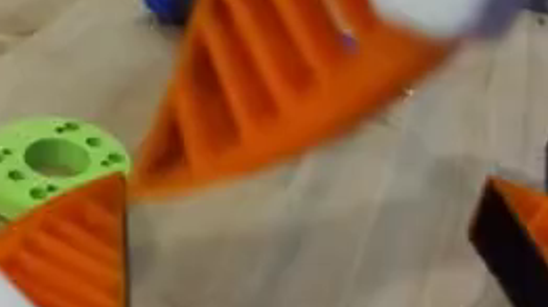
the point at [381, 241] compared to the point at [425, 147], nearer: the point at [381, 241]
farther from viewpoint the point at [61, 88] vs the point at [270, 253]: the point at [61, 88]
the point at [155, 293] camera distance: 38.2 centimetres
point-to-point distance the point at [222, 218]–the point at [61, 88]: 15.9 centimetres
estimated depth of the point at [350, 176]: 51.4 centimetres
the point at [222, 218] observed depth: 44.4 centimetres
